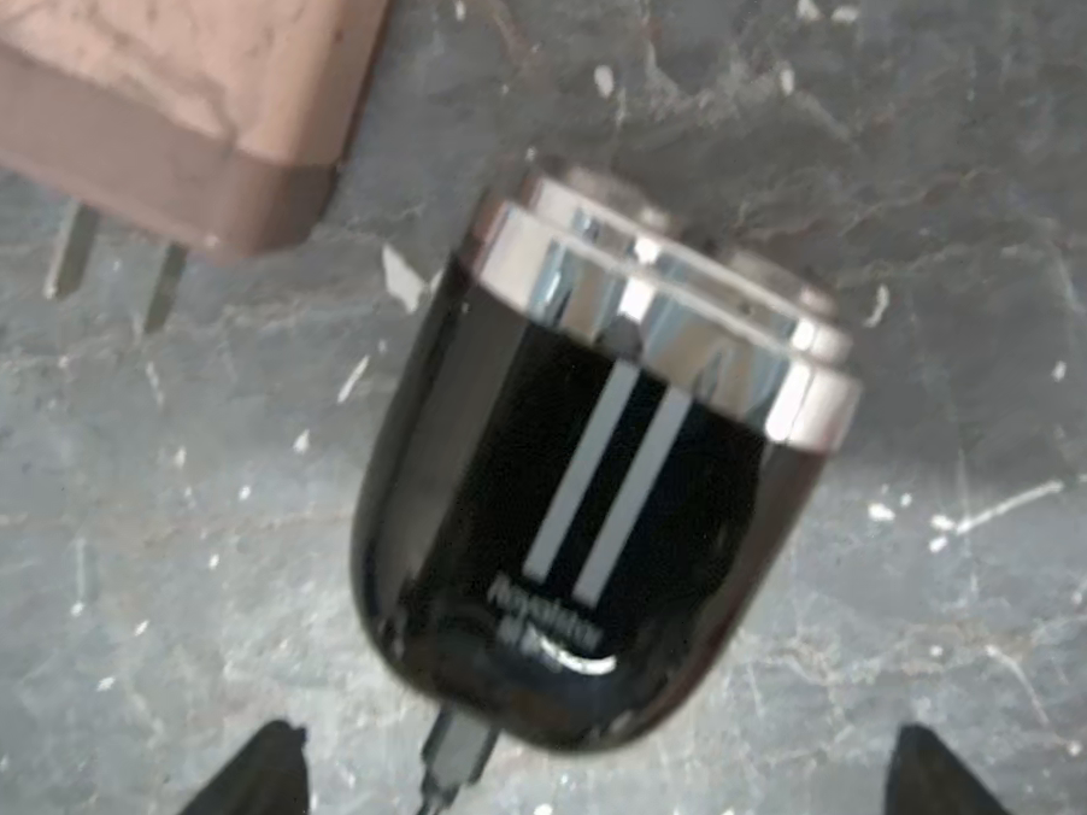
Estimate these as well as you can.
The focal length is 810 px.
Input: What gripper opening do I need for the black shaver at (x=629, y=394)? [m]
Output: 0.051 metres.
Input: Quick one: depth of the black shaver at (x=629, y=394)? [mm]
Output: 96 millimetres.
